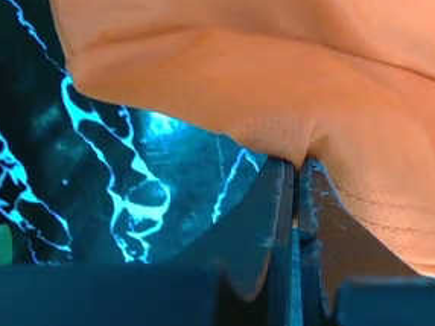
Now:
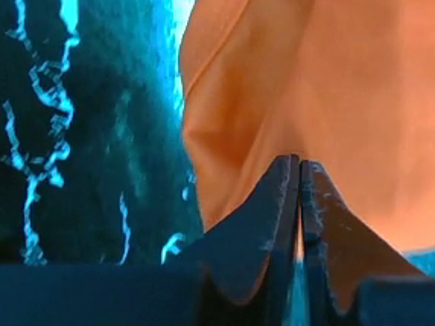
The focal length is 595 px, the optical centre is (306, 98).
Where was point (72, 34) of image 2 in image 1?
out of view
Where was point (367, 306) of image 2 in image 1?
on the gripper
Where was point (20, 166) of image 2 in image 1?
out of view
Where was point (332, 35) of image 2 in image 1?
out of view
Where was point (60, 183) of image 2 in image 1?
out of view
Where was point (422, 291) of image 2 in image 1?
on the gripper
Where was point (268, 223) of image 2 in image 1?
on the gripper
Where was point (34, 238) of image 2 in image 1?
out of view
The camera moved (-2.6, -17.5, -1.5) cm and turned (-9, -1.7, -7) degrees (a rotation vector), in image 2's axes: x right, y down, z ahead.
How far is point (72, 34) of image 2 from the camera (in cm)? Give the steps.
In image 1: out of view, so can't triangulate
Depth ≈ 17.9 cm
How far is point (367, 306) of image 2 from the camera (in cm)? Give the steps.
In image 1: it moves with the camera, so can't triangulate
Depth ≈ 3.3 cm
